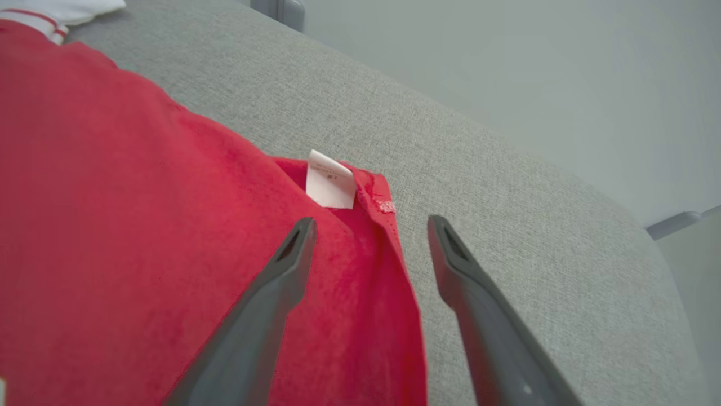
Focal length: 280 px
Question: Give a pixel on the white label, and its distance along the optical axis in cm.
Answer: (330,180), 14cm

